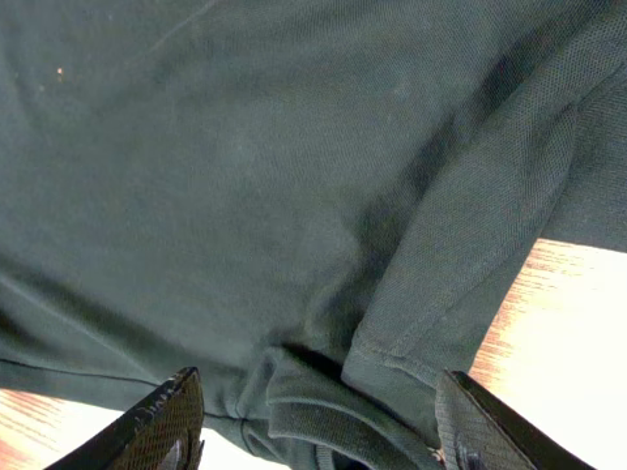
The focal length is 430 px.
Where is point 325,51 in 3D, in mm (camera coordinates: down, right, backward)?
(-84, 6, -194)

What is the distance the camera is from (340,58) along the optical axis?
19.2cm

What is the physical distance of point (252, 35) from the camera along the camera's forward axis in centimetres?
20.5

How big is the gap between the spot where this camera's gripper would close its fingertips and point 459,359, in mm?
119

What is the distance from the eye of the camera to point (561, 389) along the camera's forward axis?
0.623 feet

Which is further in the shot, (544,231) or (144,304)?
(144,304)

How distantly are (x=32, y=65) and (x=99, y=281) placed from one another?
5.42 inches

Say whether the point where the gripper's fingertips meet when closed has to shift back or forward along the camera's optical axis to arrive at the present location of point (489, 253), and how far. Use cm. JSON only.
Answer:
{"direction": "forward", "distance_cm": 7.5}

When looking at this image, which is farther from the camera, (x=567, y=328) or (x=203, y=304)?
(x=203, y=304)

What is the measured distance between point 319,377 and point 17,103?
25.1cm

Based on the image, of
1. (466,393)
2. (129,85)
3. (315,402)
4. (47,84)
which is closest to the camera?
(466,393)

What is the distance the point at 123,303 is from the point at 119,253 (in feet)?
0.111

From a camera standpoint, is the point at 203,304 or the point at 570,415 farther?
the point at 203,304

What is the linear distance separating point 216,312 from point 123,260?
71mm

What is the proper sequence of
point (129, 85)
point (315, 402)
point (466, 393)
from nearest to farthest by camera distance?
point (466, 393)
point (315, 402)
point (129, 85)

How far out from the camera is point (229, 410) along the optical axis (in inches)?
10.28

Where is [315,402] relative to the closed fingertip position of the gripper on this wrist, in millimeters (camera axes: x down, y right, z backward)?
(48, -2, -113)

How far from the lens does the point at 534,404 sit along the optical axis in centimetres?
19.6

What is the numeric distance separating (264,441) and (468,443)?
198 mm

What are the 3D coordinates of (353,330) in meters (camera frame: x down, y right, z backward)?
(0.050, 0.021, -0.221)

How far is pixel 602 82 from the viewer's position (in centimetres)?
15.7

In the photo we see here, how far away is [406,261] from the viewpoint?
0.608 ft

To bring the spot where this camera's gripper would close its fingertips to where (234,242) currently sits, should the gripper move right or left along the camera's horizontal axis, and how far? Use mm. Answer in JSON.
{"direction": "left", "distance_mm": 47}

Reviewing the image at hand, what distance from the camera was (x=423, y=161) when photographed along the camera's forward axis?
0.189 m

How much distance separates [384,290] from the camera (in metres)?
0.192

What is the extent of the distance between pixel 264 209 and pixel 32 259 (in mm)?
189

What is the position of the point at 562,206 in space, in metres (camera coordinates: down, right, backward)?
(-0.012, 0.104, -0.173)
